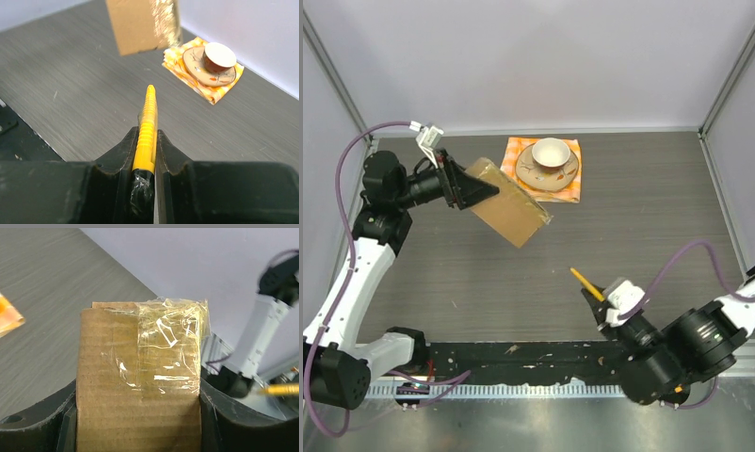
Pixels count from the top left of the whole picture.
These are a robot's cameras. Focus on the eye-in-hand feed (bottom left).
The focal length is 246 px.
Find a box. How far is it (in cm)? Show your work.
Pixel: (136, 397)
Endpoints: (76, 393), (198, 397)
Span in the image = sqrt((198 - 76)**2 + (397 - 393)**2) = 122 px
Actual span ~ 4.8 cm
Distance from the camera = focal length * actual span / span in the image = 246 * 4.8 / 122 = 9.7 cm
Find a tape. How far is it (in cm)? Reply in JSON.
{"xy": [171, 347], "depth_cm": 10.0}
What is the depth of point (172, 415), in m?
0.10
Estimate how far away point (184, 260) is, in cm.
78.9
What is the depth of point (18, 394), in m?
0.43
